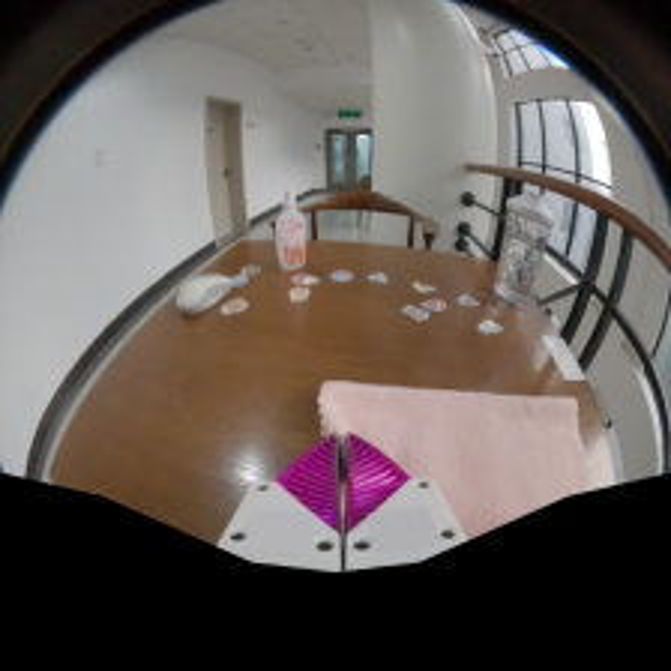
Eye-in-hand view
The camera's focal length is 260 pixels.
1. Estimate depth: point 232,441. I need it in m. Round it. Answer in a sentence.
The depth of point 232,441 is 0.20 metres.
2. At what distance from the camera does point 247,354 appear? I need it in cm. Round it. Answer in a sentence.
The distance from the camera to point 247,354 is 30 centimetres.
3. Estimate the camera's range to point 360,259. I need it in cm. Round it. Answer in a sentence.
The distance from the camera to point 360,259 is 53 centimetres.
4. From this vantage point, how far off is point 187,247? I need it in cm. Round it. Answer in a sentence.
Looking through the camera, point 187,247 is about 234 centimetres away.
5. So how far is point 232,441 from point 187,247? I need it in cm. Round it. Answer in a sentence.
The straight-line distance between point 232,441 and point 187,247 is 280 centimetres.
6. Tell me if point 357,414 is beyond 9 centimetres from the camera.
Yes
